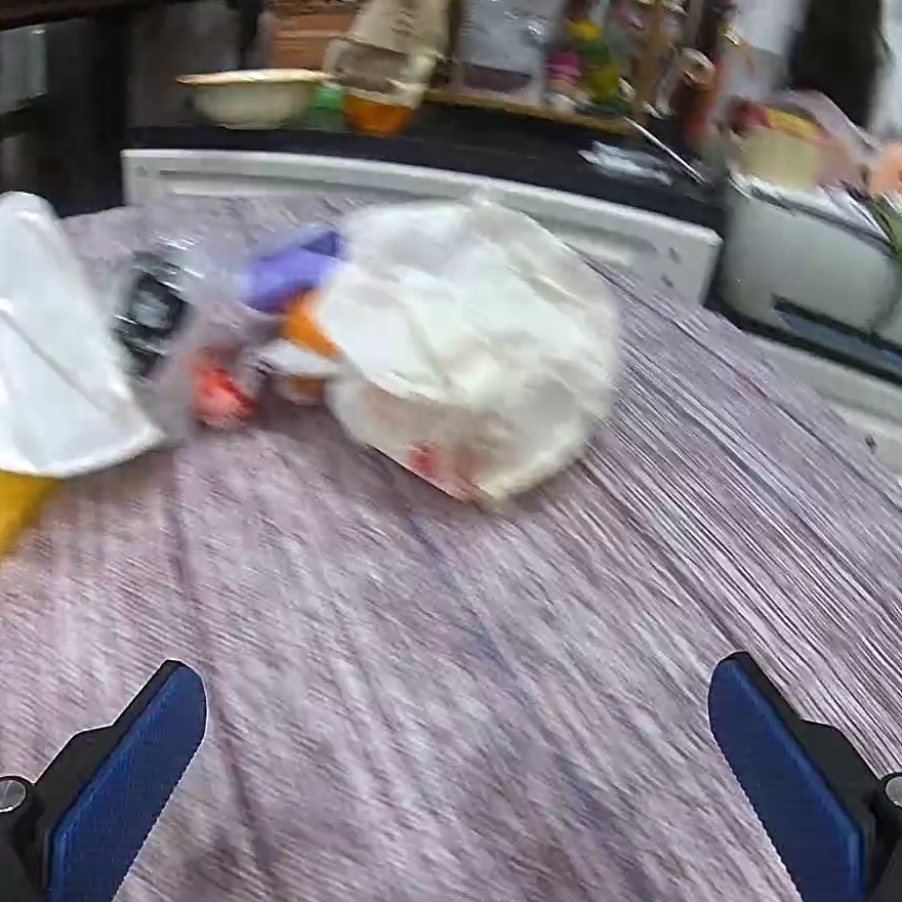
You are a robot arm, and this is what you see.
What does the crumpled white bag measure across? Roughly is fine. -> 4 inches.
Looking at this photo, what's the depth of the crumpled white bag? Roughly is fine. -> 8 inches.
